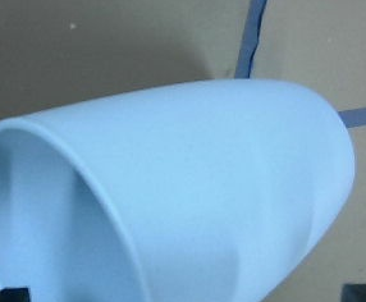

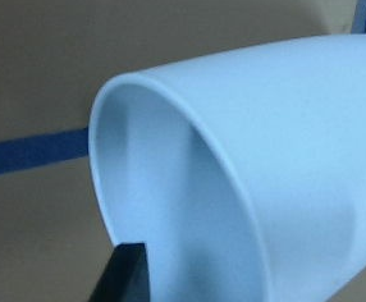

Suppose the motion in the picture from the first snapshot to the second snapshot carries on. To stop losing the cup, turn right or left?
Right

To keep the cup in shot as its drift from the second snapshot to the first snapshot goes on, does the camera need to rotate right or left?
Left

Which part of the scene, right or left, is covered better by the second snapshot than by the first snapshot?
Left

